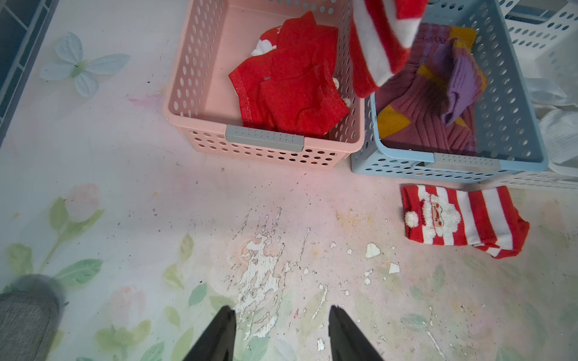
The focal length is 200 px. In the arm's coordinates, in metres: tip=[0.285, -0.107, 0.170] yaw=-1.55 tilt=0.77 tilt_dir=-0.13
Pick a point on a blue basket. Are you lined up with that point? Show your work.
Blue basket: pixel (438, 164)
Spot straight below the gripper: (264, 276)
Error right in the image ≈ 0.185 m
Error up in the image ≈ 0.111 m
Image right, in the arm's axes = (cos(yaw), sin(yaw)) = (cos(-1.55), sin(-1.55)) = (0.021, -1.000)
Image up, in the arm's axes = (-sin(yaw), cos(yaw)) = (1.000, 0.021)
Move = error right × image right + error up × image up = 0.185 × (0.021, -1.000) + 0.111 × (1.000, 0.021) = (0.115, -0.183) m
Target = tip + move = (0.285, -0.107) + (0.115, -0.183) = (0.400, -0.290) m
Length of the move = √(0.115² + (-0.183)²) = 0.216 m
Lined up (within 0.02 m)? 0.216 ≥ 0.02, so no
